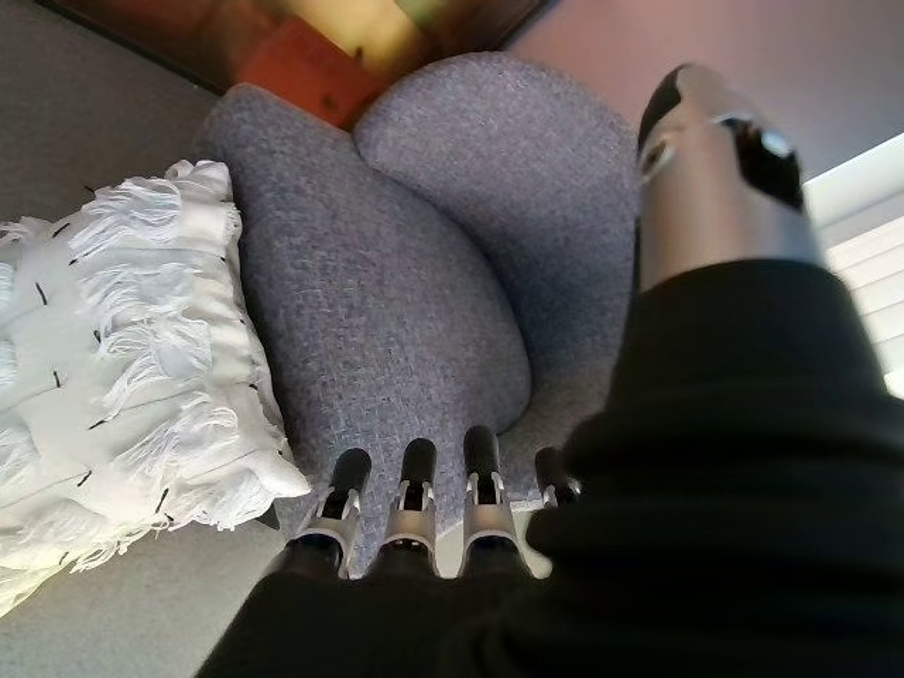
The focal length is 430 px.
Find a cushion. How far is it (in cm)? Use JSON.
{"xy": [120, 367], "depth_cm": 36.7}
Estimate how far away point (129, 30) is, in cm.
86.2
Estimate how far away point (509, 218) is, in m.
0.839
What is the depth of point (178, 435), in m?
0.365
